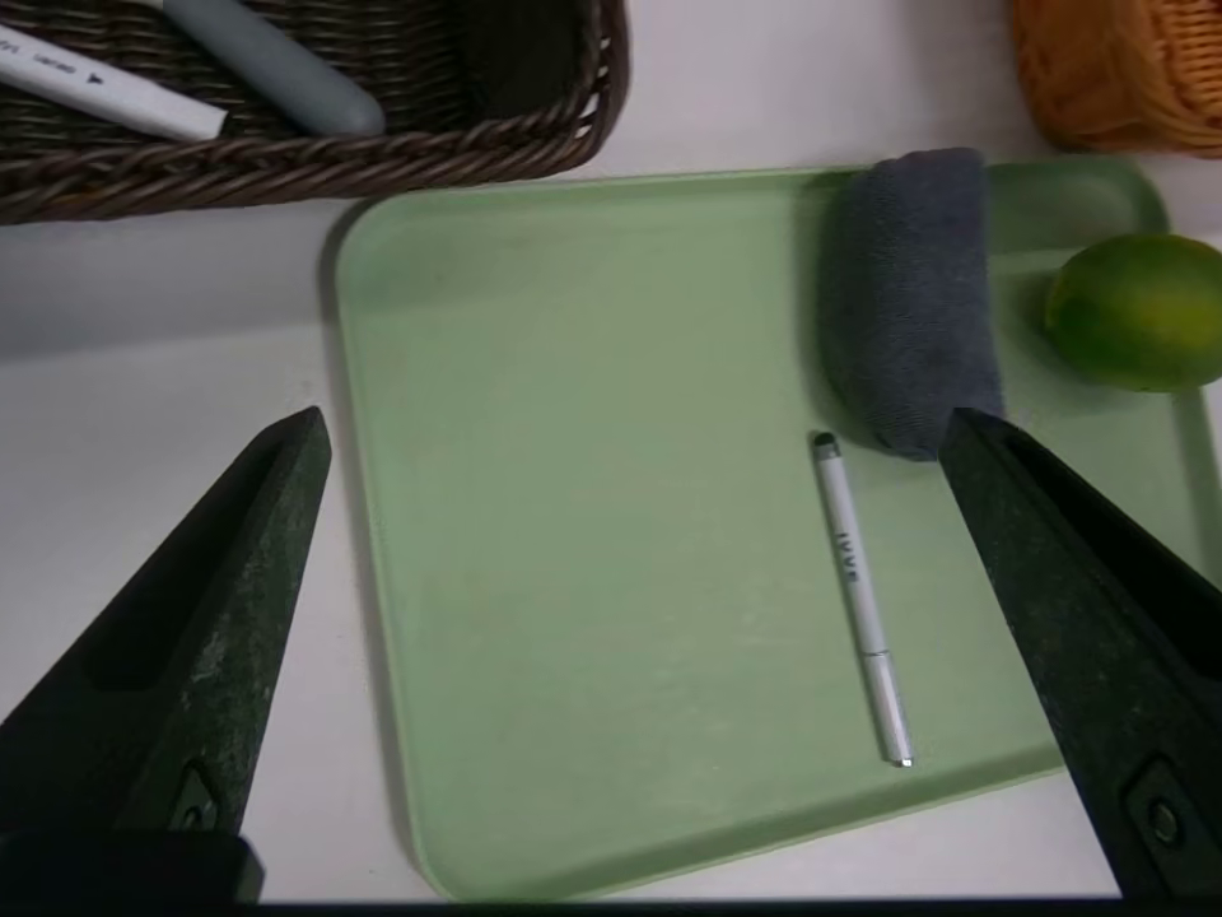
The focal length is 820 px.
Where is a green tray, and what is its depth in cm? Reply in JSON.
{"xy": [589, 392], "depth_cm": 32.8}
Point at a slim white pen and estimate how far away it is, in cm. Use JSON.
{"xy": [828, 454], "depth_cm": 33.9}
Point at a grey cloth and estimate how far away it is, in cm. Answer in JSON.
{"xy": [906, 339], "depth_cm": 31.1}
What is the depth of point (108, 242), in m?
0.297
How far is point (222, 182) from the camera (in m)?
0.223
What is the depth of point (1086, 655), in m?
0.088
